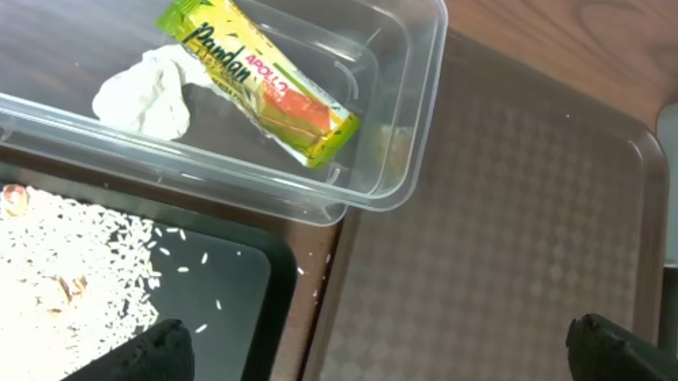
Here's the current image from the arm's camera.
Q1. How far must you still advance to be level with the black tray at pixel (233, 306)? Reply in plain English.
A1. 14.8 cm in the pointing direction.

Q2. Tell me the gap between the fingertips and the green-and-yellow wrapper. Reply in plain English.
A2. Around 23.4 cm, I'd say.

Q3. The black tray left of the gripper?
A3. Yep

